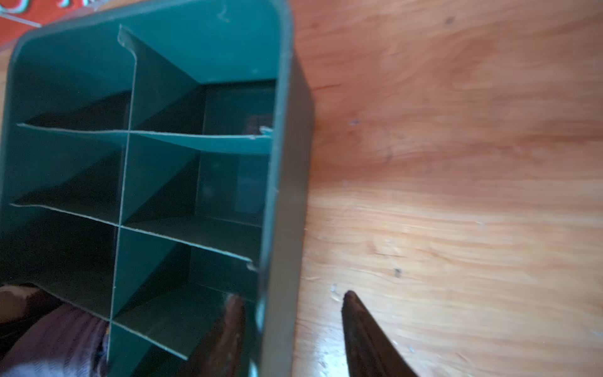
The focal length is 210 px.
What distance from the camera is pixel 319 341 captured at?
16.3cm

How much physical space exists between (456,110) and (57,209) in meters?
0.30

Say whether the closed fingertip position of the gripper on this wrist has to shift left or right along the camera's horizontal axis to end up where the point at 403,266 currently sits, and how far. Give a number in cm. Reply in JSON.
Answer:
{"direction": "right", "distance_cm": 7.6}

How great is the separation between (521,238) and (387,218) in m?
0.07

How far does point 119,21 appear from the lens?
0.13 meters

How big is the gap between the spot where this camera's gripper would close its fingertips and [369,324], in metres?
0.04

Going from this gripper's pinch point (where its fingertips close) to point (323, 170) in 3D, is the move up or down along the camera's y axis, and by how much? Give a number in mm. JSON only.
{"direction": "up", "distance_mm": 59}

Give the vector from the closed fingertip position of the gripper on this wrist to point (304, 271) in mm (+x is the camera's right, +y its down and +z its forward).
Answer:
(9, 16, 74)

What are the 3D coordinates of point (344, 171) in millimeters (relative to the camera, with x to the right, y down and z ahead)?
(38, -8, 161)

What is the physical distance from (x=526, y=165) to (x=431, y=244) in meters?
0.07

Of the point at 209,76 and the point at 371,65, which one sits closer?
the point at 371,65

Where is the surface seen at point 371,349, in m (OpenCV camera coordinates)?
(0.023, 0.047, 0.063)

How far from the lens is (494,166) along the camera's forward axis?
131 mm

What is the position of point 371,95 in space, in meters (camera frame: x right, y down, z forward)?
(0.057, -0.060, 0.157)

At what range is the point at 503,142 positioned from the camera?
0.13 meters

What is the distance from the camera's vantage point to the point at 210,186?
0.20 meters

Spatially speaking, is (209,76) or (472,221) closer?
(472,221)

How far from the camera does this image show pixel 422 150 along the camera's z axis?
145 mm

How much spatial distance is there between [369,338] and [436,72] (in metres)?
0.16

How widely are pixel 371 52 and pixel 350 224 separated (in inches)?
4.78

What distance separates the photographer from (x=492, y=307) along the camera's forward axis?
0.13m

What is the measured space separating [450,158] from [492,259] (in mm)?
63

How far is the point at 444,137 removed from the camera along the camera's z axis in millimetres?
140

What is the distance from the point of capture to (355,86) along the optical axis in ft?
0.53

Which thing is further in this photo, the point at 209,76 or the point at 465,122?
the point at 209,76
